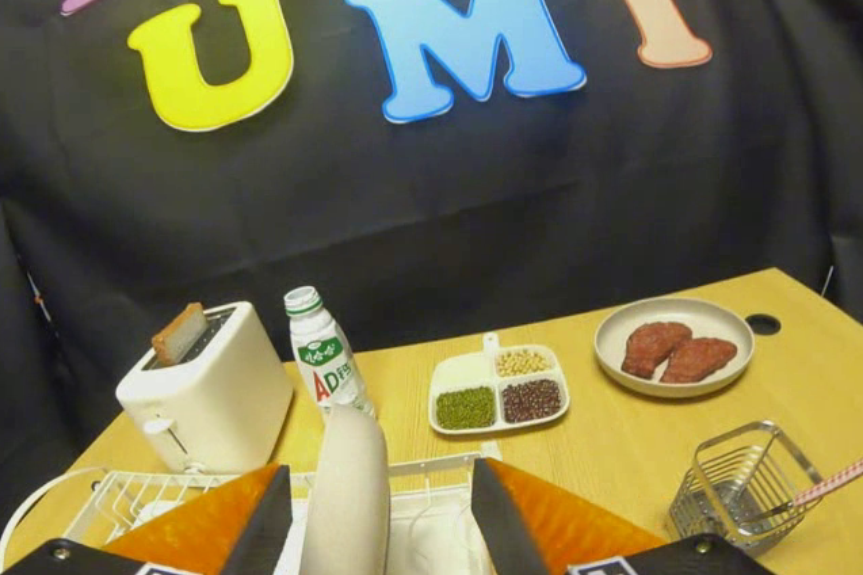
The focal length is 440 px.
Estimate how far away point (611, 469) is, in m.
0.304
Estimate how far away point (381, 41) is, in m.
0.597
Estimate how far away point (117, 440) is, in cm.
51.3
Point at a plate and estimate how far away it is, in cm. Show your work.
Pixel: (465, 373)
Endpoints: (429, 389), (564, 374)
Span in the image = √((564 − 429)² + (389 − 374)²) = 136 px
Physical span ≈ 14.5 cm
Distance = focal length × physical span / span in the image = 440 × 14.5 / 136 = 46.9 cm
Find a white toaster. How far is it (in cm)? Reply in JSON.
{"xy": [206, 403], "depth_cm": 37.3}
